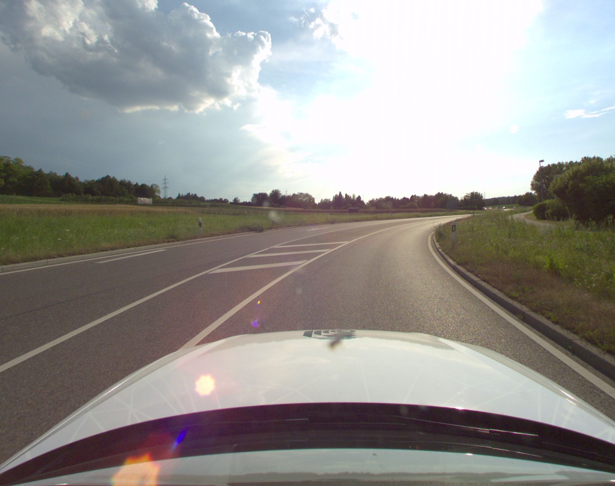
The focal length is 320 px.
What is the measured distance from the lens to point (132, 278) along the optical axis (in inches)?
293

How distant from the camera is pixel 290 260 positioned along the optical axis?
9985mm

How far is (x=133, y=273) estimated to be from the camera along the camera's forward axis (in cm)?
809

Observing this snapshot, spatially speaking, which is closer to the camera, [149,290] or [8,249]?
[149,290]

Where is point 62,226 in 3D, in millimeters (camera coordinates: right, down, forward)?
(-10455, -765, 14316)

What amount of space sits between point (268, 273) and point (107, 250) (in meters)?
6.75

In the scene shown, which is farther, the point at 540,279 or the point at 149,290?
the point at 149,290

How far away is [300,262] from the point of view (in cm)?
963

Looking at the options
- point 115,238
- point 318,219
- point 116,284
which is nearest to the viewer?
point 116,284

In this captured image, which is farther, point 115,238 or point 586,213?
point 586,213

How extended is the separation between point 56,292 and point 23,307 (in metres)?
0.95

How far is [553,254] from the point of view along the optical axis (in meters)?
6.63

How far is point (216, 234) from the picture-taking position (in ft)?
58.1

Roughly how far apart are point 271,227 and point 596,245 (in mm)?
19161

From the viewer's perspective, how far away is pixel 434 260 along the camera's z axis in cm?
979

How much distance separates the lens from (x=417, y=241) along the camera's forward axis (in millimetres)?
15401

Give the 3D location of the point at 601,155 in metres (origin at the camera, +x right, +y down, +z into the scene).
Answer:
(18.91, -5.49, 19.03)

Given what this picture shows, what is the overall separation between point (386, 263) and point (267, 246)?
20.5ft

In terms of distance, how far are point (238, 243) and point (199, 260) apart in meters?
4.91

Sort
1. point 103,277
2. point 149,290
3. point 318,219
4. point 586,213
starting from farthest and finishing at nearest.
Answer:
point 318,219
point 586,213
point 103,277
point 149,290

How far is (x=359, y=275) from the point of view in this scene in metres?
7.66

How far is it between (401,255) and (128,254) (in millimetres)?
9407

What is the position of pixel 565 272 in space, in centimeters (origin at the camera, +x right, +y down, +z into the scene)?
(460, 52, 554)
